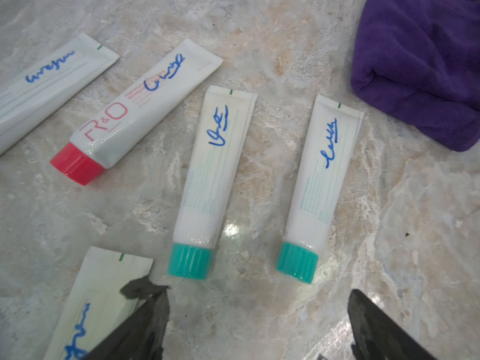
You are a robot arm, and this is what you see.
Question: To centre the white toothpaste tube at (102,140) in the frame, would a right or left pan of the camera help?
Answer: left

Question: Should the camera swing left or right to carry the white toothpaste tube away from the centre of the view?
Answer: right

